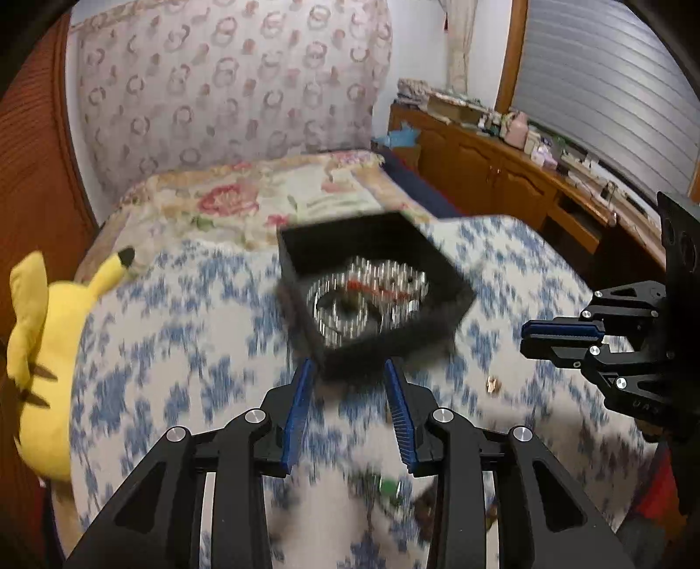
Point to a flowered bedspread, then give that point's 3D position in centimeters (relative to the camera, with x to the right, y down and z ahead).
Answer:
[271,192], at (-30.6, -41.1, 96.5)

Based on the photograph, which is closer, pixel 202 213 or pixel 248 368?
pixel 248 368

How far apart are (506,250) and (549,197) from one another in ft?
3.480

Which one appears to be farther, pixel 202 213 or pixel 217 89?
pixel 217 89

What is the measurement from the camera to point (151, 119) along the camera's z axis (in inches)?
44.07

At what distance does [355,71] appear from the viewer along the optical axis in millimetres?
1458

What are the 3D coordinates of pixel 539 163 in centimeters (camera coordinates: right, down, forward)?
(99.8, -70.6, 102.5)

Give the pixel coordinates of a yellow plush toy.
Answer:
(39, 337)

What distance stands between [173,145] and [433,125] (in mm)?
1800

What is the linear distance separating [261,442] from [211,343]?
0.540 ft

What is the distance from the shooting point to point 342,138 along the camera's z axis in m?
1.859

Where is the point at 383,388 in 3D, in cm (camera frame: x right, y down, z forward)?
(2.5, 6.9, 19.7)

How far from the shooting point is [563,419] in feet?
0.580

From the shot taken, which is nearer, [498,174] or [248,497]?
[248,497]

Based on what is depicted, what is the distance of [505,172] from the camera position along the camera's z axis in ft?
3.803

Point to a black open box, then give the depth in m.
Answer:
(442,267), 0.226 m

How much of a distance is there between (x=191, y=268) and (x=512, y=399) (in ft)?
1.141

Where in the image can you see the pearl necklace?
(363,297)

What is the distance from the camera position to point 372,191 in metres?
1.018

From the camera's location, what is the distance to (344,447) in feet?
0.539

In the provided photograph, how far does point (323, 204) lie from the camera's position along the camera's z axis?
0.920 metres
